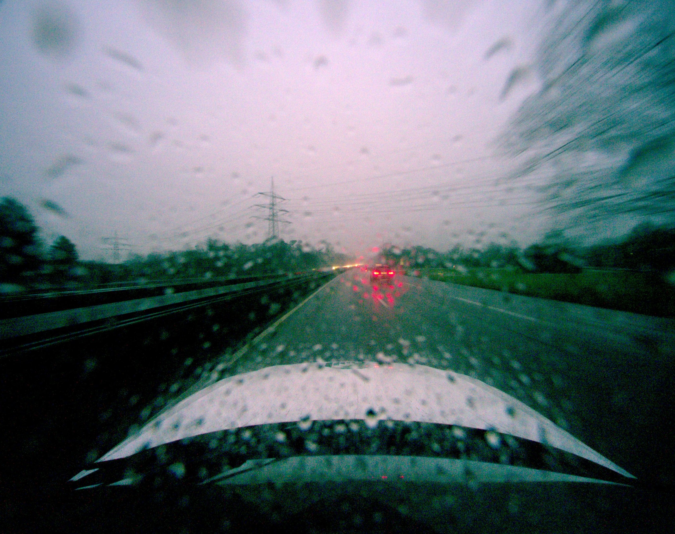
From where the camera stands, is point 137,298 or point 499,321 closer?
point 137,298

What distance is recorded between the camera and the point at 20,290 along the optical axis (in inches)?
553

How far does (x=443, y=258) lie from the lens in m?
28.2

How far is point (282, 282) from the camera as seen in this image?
1483 centimetres

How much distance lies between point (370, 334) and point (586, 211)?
19.1 meters

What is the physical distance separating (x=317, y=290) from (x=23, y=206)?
8277 cm

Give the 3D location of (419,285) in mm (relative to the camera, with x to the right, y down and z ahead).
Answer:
(15607, 3964, 51198)

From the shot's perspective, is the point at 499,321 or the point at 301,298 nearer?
the point at 499,321

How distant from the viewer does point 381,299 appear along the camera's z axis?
38.4 feet

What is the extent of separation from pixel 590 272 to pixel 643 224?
4478cm

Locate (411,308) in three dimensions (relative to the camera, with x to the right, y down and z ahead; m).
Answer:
(2.53, 1.55, 9.21)

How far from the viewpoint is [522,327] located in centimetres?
621

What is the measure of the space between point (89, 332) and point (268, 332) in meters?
3.11

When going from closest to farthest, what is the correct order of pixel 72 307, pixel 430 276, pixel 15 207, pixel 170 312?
pixel 72 307, pixel 170 312, pixel 430 276, pixel 15 207

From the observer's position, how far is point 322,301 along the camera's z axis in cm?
1089

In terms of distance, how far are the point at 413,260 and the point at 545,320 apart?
4535 centimetres

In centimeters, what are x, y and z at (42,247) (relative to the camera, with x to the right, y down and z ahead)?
(-6851, -413, 5768)

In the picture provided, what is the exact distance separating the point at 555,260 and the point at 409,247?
28.6m

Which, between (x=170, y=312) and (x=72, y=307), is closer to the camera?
(x=72, y=307)

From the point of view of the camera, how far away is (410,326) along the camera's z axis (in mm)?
6459

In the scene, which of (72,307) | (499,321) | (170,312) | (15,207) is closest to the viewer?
(72,307)

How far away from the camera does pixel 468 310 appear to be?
28.1 feet

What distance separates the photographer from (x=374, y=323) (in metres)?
6.88
